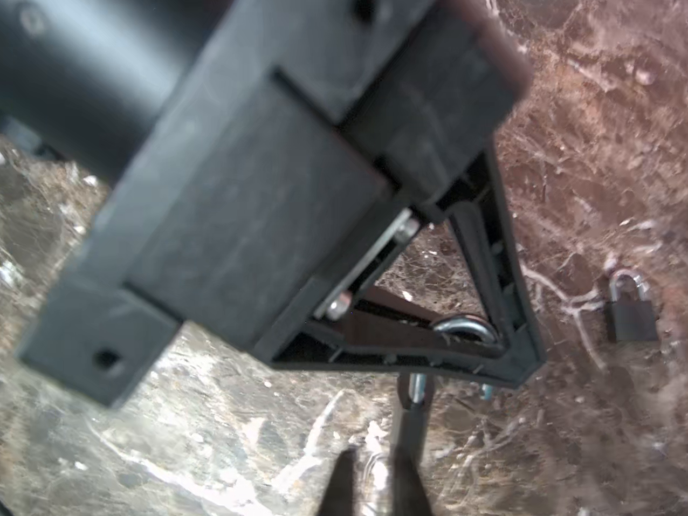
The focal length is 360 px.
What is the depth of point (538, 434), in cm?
25.0
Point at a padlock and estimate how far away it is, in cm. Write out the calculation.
Pixel: (628, 315)
Edges: (623, 269), (633, 340)
Size in pixels = √((633 - 623)² + (340 - 269)²) = 72 px
Actual size ≈ 5.2 cm
Distance from the camera = focal length × actual size / size in pixels = 360 × 5.2 / 72 = 26.0 cm
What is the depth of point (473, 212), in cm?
7.3
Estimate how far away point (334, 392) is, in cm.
24.7
